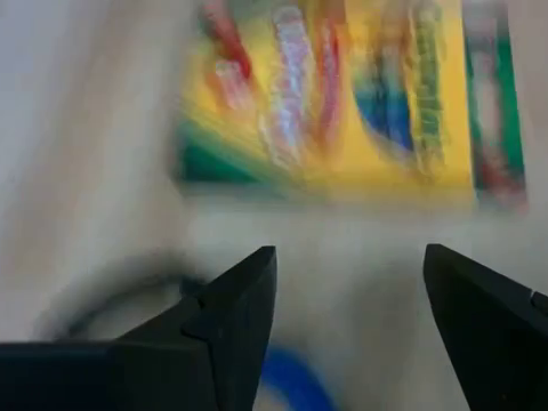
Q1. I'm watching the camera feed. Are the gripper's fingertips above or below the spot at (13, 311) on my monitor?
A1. above

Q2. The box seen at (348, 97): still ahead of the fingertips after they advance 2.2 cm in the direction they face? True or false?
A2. true

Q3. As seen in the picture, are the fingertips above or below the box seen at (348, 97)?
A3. below

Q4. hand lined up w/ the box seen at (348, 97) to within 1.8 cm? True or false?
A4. false

